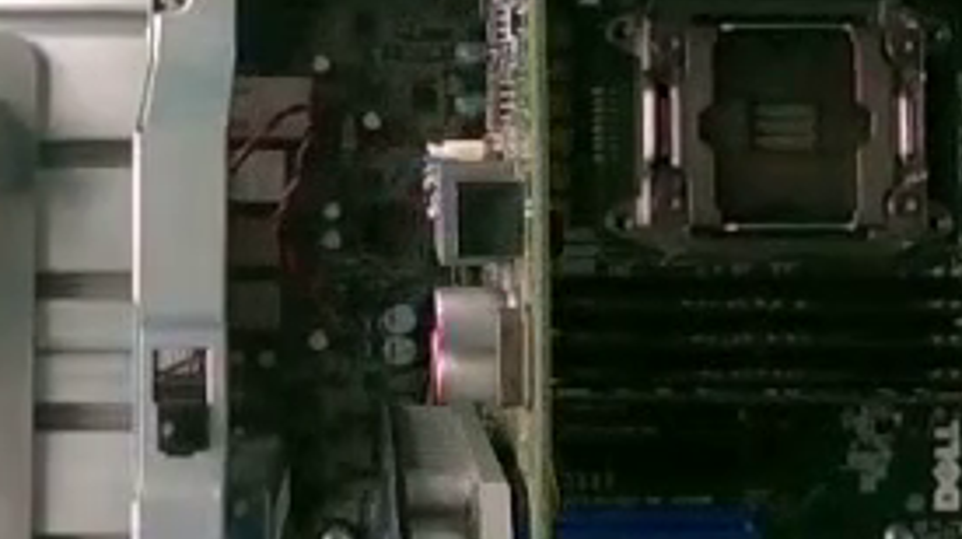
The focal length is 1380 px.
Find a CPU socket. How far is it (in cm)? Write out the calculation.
Pixel: (778, 134)
Endpoints: (643, 127), (926, 122)
Size in pixels = √((926 − 643)² + (127 − 122)²) = 283 px
True size ≈ 8.4 cm
Depth = focal length × true size ÷ size in pixels = 1380 × 8.4 ÷ 283 = 41.0 cm
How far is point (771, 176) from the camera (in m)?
0.403
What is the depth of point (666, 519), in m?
0.402
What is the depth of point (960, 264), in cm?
40.8
